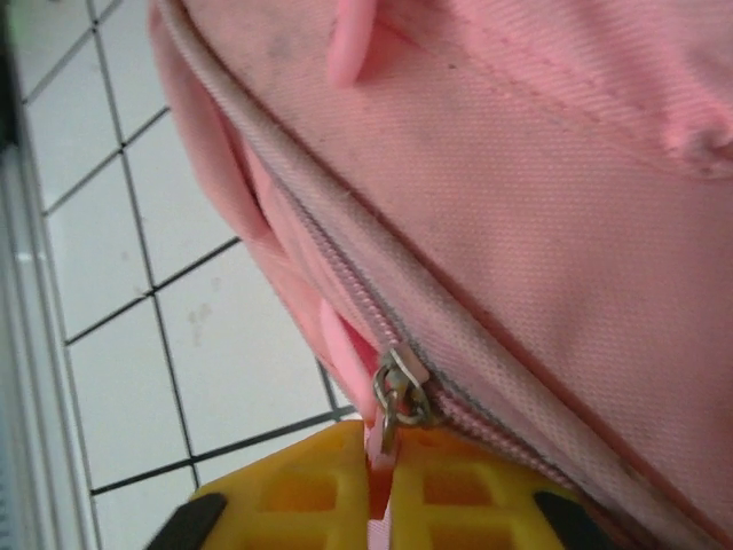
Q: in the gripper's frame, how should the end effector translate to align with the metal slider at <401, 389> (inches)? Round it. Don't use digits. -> Right by zero inches, then up by one inch.
